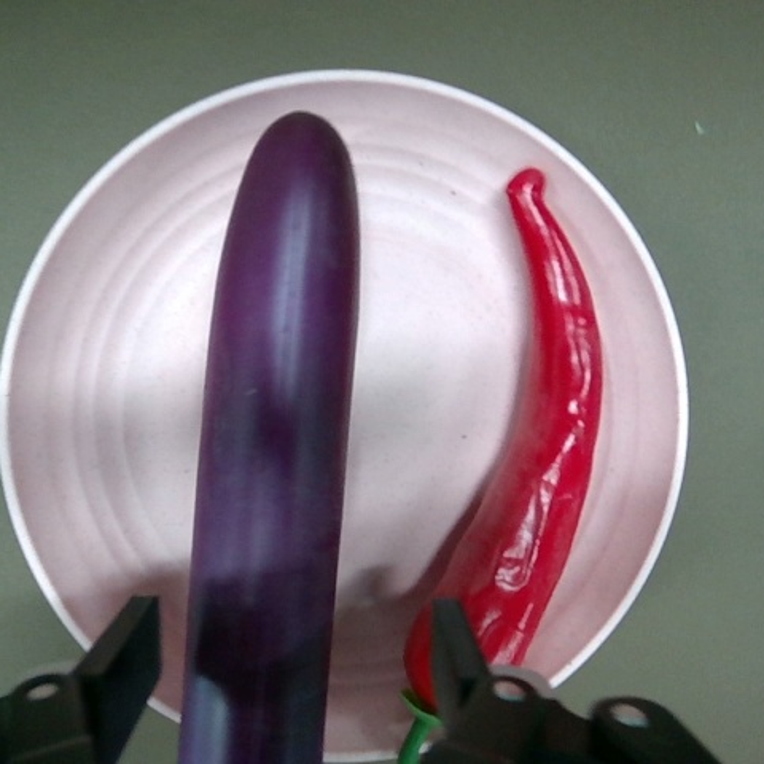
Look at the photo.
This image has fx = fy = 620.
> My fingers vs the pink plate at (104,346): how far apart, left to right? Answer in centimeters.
5.8 centimeters left to line up with the pink plate at (104,346).
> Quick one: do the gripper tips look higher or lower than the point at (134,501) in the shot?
The gripper tips are lower in the shot.
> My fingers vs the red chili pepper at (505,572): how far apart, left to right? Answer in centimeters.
I'd say 5.9 centimeters right.
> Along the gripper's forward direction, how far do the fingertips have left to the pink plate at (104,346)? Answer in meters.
0.026 meters.
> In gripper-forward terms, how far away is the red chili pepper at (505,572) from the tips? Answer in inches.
That'd be 0.4 inches.
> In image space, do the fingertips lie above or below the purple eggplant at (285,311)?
In the photo, the fingertips are below the purple eggplant at (285,311).
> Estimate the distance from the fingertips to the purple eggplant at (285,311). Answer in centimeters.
8.2 centimeters, roughly.
